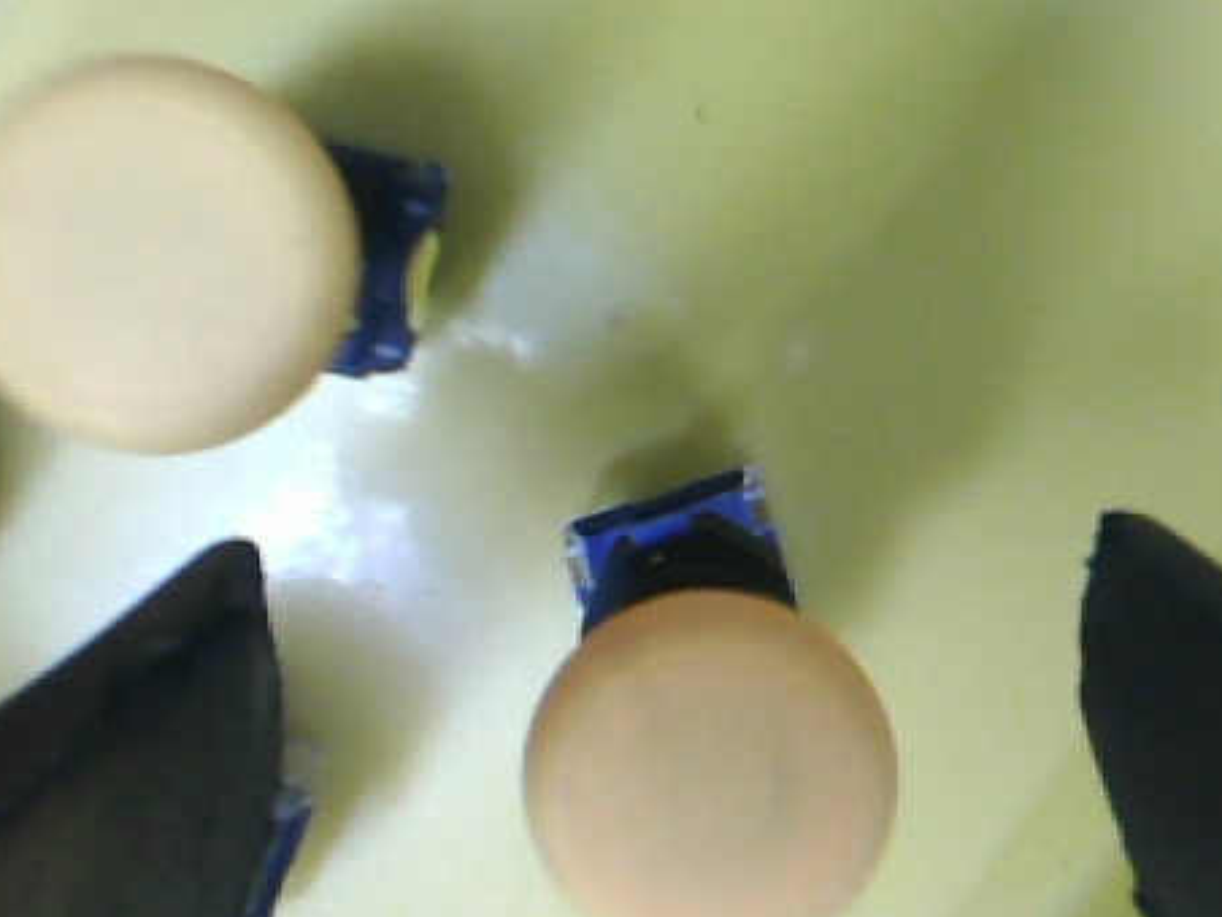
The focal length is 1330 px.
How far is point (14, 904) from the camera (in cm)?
7.1
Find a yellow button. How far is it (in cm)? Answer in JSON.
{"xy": [712, 745], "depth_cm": 12.3}
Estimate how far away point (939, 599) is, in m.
0.210
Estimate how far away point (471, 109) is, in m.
0.205
